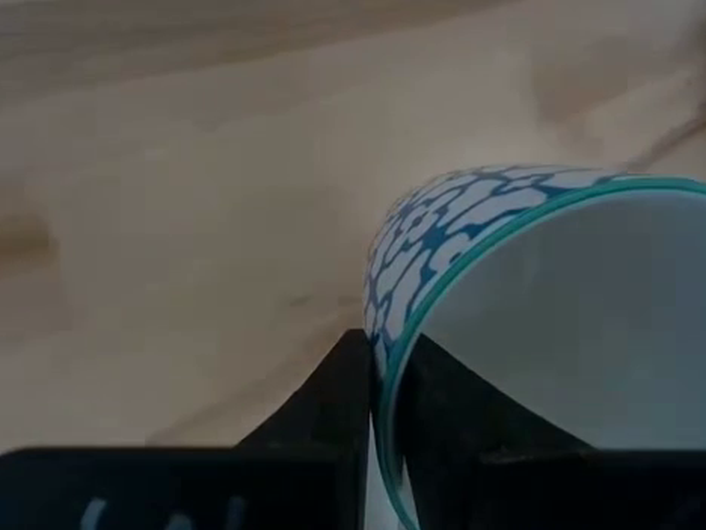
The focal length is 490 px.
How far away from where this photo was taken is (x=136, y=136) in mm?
158

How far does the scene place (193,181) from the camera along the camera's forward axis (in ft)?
0.560

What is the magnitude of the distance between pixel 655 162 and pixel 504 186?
0.323 m

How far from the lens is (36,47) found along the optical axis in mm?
140

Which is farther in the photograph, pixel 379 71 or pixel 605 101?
pixel 605 101

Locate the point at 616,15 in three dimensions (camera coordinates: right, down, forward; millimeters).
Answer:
(165, -156, 309)

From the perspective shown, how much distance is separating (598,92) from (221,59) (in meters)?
0.243

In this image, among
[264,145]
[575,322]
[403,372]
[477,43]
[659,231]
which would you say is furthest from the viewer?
[477,43]

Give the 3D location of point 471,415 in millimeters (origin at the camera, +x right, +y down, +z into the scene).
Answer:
(16, 21, 67)

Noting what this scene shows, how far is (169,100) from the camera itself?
16.3 centimetres

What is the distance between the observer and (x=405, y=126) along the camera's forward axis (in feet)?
0.728

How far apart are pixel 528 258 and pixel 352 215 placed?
9.8cm

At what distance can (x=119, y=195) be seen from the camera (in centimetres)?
15.8

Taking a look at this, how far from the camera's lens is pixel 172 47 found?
0.532 feet

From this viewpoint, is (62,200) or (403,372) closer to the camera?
(403,372)

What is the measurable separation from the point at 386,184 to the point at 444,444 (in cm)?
16.2

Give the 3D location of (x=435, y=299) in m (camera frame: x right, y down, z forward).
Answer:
(0.014, 0.006, 0.082)

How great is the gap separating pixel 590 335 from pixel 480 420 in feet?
0.253

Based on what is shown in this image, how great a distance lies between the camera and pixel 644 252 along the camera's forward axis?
4.45 inches

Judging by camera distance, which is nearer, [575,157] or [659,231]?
[659,231]

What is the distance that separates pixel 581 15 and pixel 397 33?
14.4 cm

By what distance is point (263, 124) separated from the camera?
18.3 cm

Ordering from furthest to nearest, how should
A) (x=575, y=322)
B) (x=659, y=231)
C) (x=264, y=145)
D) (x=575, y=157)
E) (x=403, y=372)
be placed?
(x=575, y=157) → (x=264, y=145) → (x=575, y=322) → (x=659, y=231) → (x=403, y=372)
